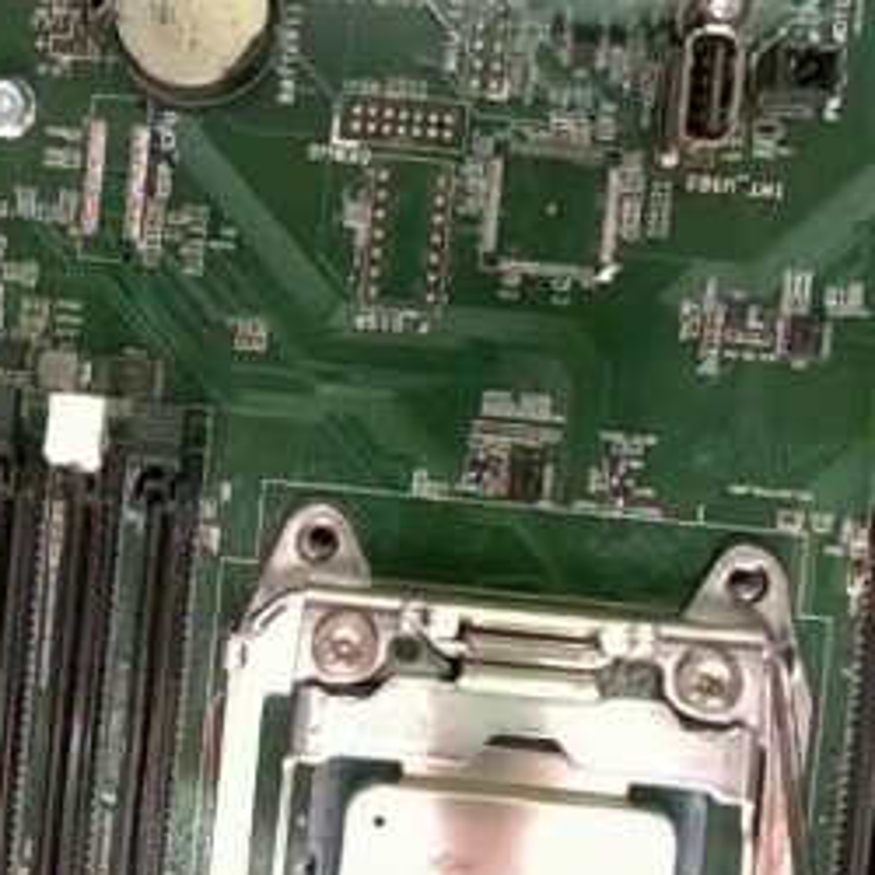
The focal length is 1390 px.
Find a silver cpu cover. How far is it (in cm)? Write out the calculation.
Location: (435, 747)
Endpoints: (217, 784), (796, 833)
Span in pixels = √((796 − 217)² + (833 − 784)²) = 581 px
Physical span ≈ 7.5 cm
Depth = focal length × physical span / span in pixels = 1390 × 7.5 / 581 = 17.9 cm
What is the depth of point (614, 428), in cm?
18.1
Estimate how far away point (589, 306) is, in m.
0.18
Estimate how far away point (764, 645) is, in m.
0.18
